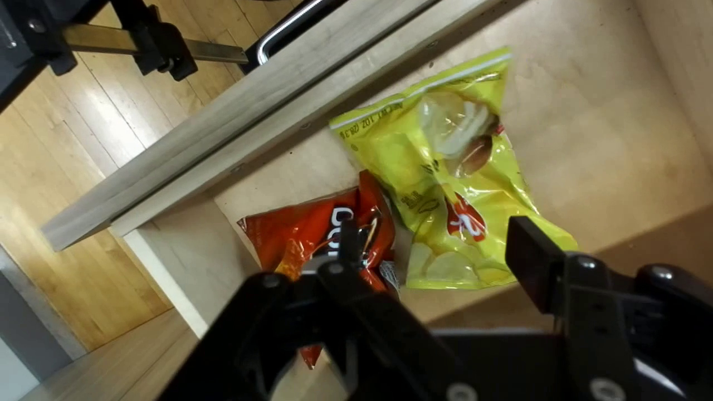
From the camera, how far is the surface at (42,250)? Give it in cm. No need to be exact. About 149 cm.
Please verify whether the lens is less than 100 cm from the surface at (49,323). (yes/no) No
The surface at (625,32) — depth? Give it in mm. 260 mm from the camera.
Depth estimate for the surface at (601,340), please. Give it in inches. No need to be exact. About 3 in from the camera.
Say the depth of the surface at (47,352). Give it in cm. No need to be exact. 155 cm or so.
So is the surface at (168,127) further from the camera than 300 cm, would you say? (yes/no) No
